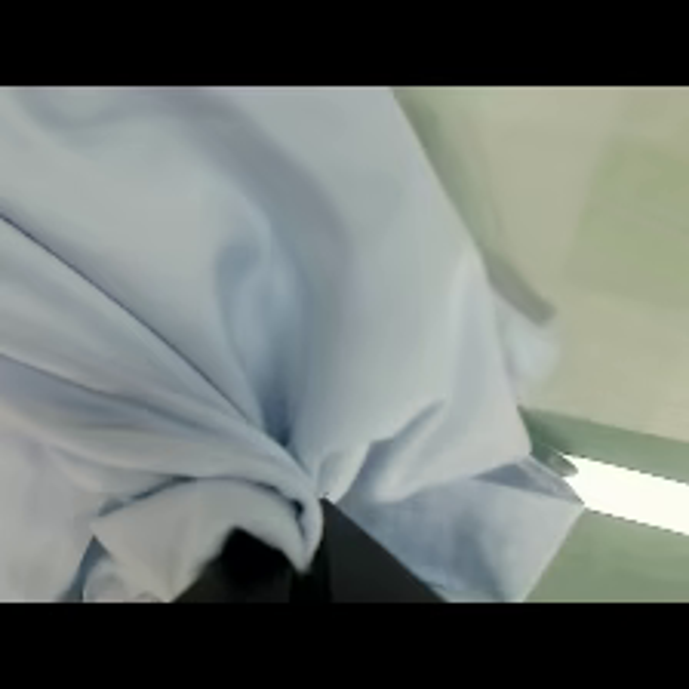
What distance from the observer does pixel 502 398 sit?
0.211 m

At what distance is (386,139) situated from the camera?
17.7 centimetres

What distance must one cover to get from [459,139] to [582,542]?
0.144 meters

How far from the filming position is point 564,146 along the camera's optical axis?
0.567 feet

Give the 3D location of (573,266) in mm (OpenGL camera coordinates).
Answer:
(74, 32, -189)

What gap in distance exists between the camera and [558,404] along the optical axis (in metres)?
0.213

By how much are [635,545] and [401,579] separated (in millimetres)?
135

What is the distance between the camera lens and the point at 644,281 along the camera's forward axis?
0.616ft

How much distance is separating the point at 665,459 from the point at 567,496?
31mm

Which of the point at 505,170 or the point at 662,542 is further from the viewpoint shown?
the point at 662,542

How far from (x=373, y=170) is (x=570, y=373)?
0.275 ft

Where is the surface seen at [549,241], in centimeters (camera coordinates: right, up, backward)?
(6.6, 3.8, -18.6)

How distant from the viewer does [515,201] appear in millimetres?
182

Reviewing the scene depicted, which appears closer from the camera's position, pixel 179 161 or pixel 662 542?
pixel 179 161

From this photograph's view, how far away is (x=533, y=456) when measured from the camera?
0.224 metres

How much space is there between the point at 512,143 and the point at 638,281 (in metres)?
0.051

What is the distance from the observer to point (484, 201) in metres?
0.183

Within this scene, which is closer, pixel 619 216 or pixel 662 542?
pixel 619 216

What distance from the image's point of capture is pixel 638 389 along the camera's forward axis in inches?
8.09

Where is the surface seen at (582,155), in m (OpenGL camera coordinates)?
(0.070, 0.056, -0.173)
